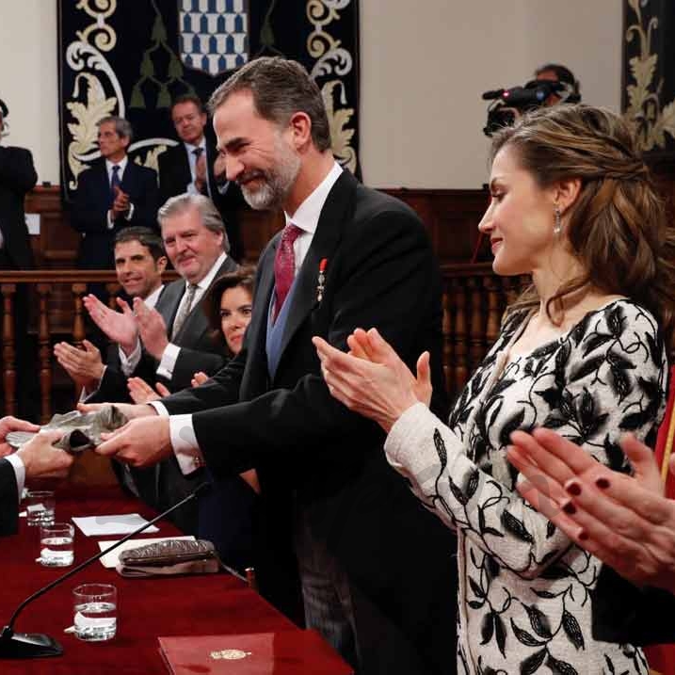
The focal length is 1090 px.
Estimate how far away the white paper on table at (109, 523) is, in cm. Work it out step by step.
Opposite edges: (79, 530), (154, 526)
Physical size ≈ 20.3 cm
Apparent size = √((154 - 79)² + (530 - 526)²) = 75 px
Distance from the camera = focal length × physical size / apparent size = 1090 × 20.3 / 75 = 295.0 cm
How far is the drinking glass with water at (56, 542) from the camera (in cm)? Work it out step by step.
Opposite edges: (56, 522), (56, 567)
Physical size ≈ 10.4 cm
Apparent size = 567 - 522 = 45 px
Distance from the camera = focal length × physical size / apparent size = 1090 × 10.4 / 45 = 251.9 cm
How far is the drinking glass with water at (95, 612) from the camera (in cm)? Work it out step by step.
Opposite edges: (95, 583), (95, 642)
Physical size ≈ 10.6 cm
Apparent size = 642 - 583 = 59 px
Distance from the camera = focal length × physical size / apparent size = 1090 × 10.6 / 59 = 195.8 cm
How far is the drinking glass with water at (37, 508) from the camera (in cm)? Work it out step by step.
Opposite edges: (39, 491), (39, 527)
Physical size ≈ 9.7 cm
Apparent size = 527 - 491 = 36 px
Distance from the camera = focal length × physical size / apparent size = 1090 × 9.7 / 36 = 293.7 cm
